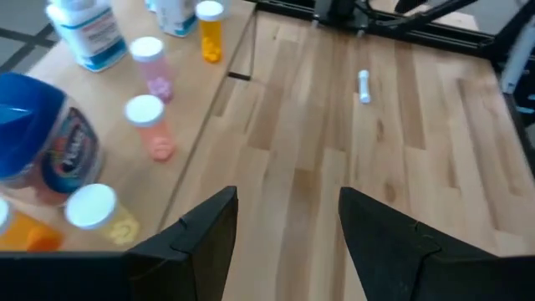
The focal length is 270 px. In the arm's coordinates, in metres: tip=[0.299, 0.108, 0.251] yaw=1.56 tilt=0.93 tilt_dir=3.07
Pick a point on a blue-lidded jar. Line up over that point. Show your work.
Blue-lidded jar: pixel (33, 143)
Where the gripper would land: (259, 287)
Error right in the image ~ -0.149 m
Error up in the image ~ 0.049 m
Image right, in the arm's axes = (cos(yaw), sin(yaw)) = (cos(1.56), sin(1.56)) = (0.011, 1.000)
Image up, in the arm's axes = (-sin(yaw), cos(yaw)) = (-1.000, 0.011)
Move = error right * image right + error up * image up = -0.149 * (0.011, 1.000) + 0.049 * (-1.000, 0.011) = (-0.051, -0.148) m
Goal = tip + move = (0.299, 0.108) + (-0.051, -0.148) = (0.248, -0.040) m
Distance to move = sqrt((-0.051)**2 + (-0.148)**2) = 0.157 m
Lined up already (within 0.02 m)? 0.157 >= 0.02, so no
